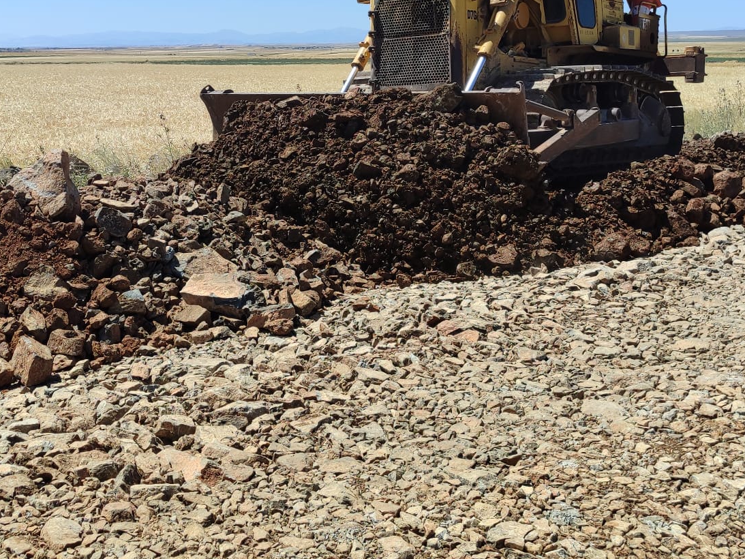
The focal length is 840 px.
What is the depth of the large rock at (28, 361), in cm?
561.7
